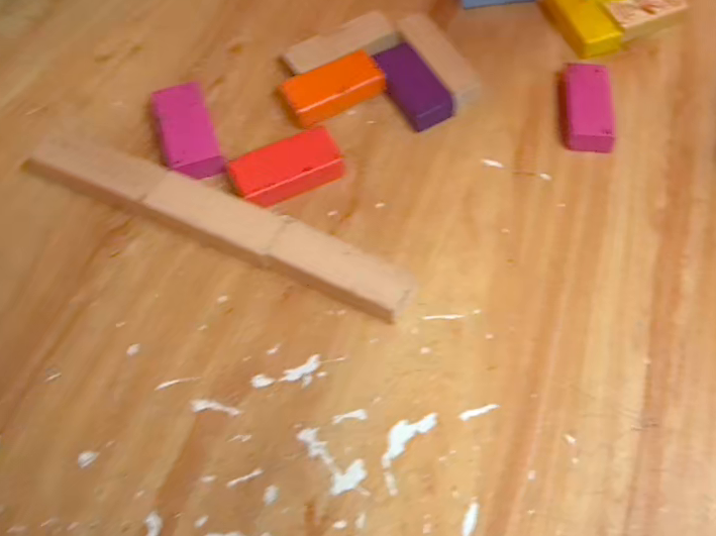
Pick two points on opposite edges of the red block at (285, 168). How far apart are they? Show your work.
Actual span ≈ 6.2 cm
Edge pixels: (235, 188), (338, 148)
Span in the image = √((338 - 235)² + (188 - 148)²) = 110 px
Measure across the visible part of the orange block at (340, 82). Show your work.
Actual span ≈ 6.3 cm
Edge pixels: (288, 108), (377, 65)
Span in the image = √((377 - 288)² + (108 - 65)²) = 99 px
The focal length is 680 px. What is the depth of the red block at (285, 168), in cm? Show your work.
Distance from the camera = focal length × actual span / span in the image = 680 × 6.2 / 110 = 38.3 cm
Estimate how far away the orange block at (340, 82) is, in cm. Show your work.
Distance from the camera = focal length × actual span / span in the image = 680 × 6.3 / 99 = 43.3 cm
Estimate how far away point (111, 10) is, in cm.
47.2
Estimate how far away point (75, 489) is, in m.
0.301
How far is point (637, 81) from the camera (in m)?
0.475
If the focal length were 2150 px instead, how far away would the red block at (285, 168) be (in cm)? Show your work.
Distance from the camera = focal length × actual span / span in the image = 2150 × 6.2 / 110 = 121.2 cm
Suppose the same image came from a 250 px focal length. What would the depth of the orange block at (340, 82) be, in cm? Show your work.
Distance from the camera = focal length × actual span / span in the image = 250 × 6.3 / 99 = 15.9 cm
